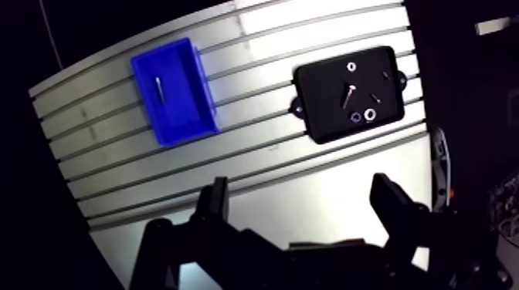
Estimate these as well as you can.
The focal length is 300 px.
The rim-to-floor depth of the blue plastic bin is 2.9in.
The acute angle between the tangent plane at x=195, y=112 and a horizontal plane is 1 degree.
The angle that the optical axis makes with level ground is 73 degrees.
